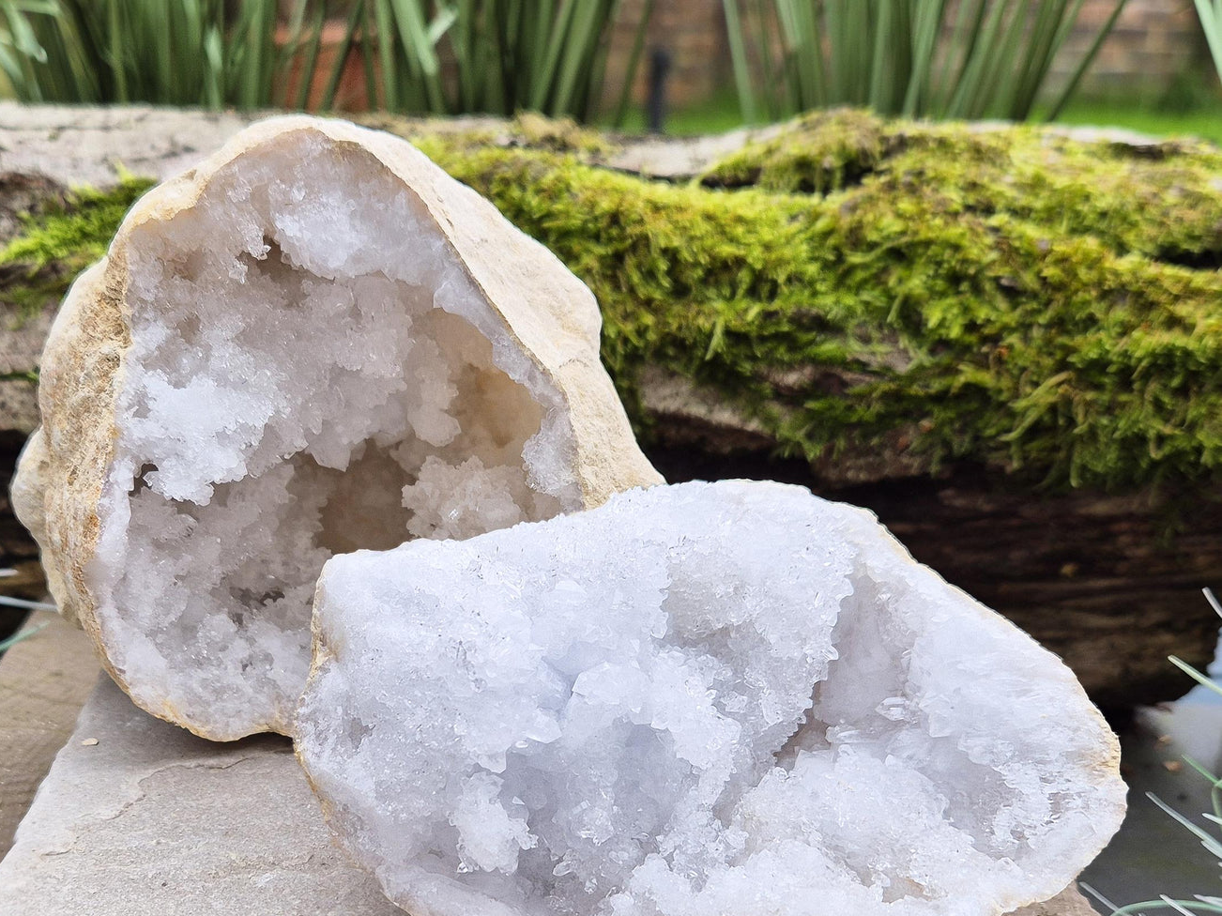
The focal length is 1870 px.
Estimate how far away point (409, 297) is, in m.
0.374
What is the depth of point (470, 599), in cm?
31.0
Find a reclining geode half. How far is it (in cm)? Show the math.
Position in the image: (697, 740)
Endpoints: (303, 701), (1120, 780)
Apparent span = sqrt((1120 - 303)**2 + (780 - 701)**2) = 821 px
True span ~ 13.5 cm
Distance = focal length * true span / apparent span = 1870 * 13.5 / 821 = 30.7 cm
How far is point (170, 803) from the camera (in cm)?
36.6
